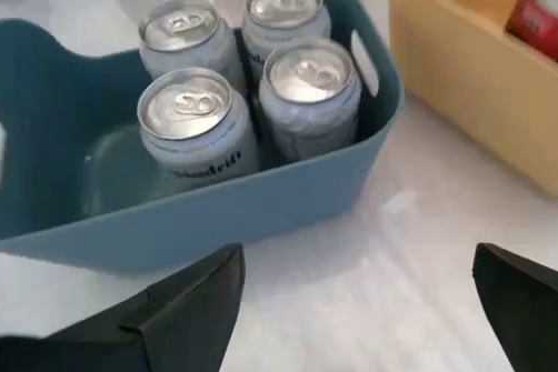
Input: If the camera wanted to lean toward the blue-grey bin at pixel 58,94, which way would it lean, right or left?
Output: left
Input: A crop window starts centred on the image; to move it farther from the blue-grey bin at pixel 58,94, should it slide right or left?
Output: right
